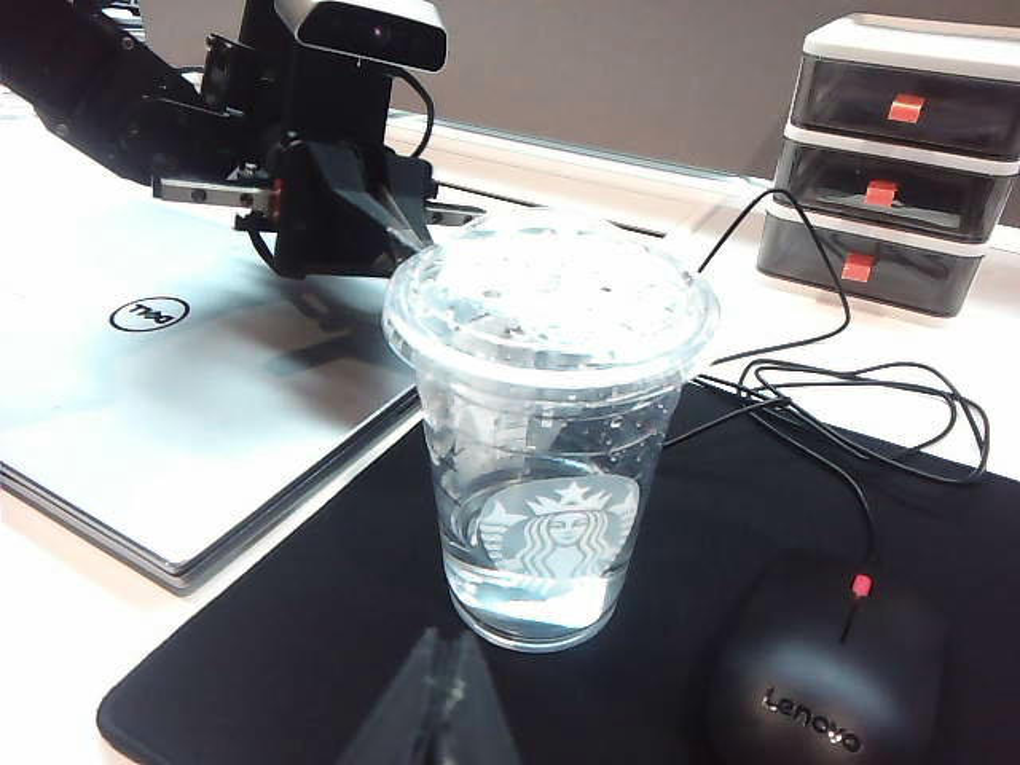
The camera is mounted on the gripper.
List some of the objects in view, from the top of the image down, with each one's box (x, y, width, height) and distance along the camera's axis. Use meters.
1. black drawer organizer: [759, 14, 261, 302]; 0.423 m
2. silver laptop: [0, 126, 416, 465]; 0.337 m
3. clear plastic cup: [382, 210, 337, 442]; 0.178 m
4. black mouse pad: [99, 386, 921, 379]; 0.237 m
5. black computer mouse: [706, 553, 241, 212]; 0.212 m

